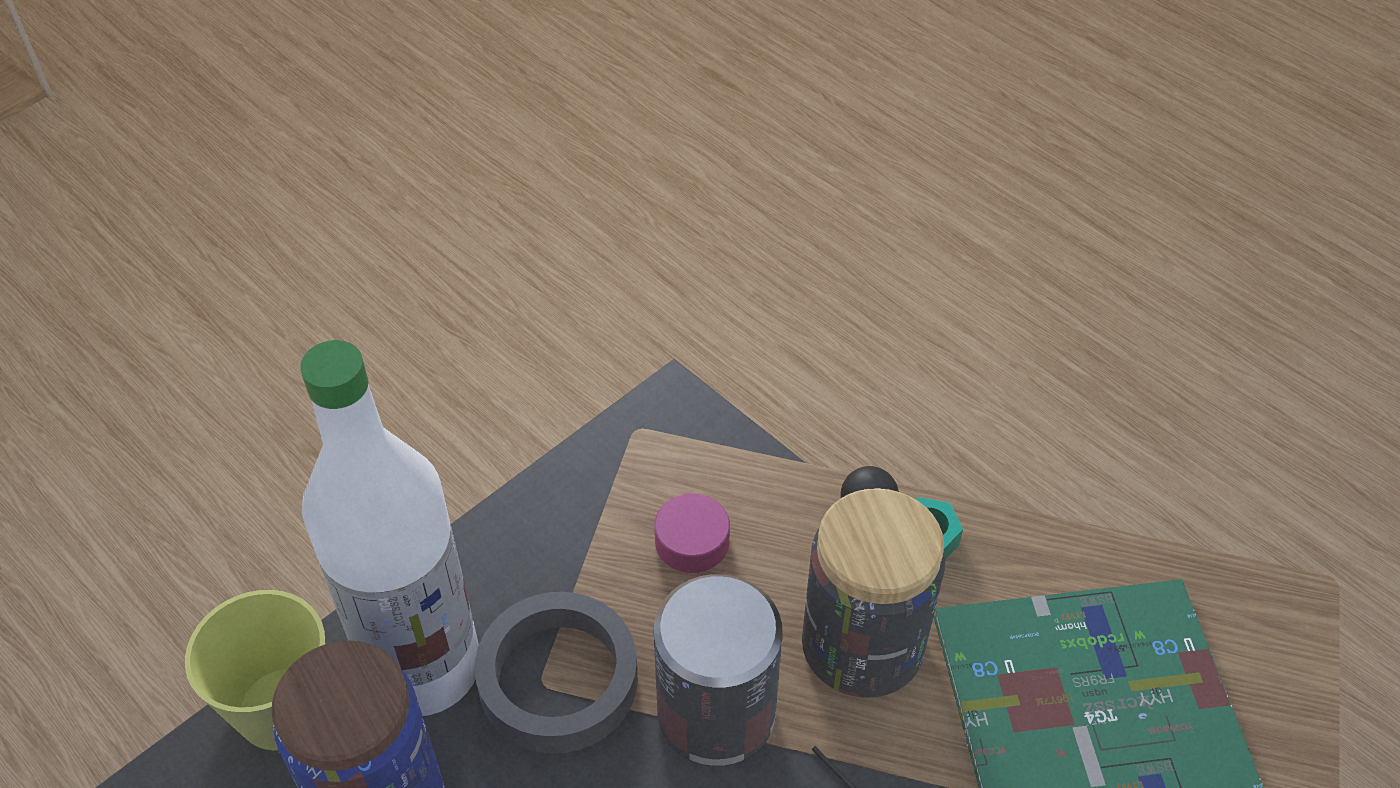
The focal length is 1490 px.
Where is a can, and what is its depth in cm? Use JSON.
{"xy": [717, 668], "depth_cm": 83.3}
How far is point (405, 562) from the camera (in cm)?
80.6
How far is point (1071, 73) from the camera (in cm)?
261.6
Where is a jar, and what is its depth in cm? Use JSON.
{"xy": [872, 592], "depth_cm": 84.6}
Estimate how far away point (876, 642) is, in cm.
88.2
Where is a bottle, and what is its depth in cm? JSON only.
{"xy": [385, 535], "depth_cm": 78.8}
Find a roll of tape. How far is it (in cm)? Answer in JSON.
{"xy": [538, 620], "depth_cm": 96.2}
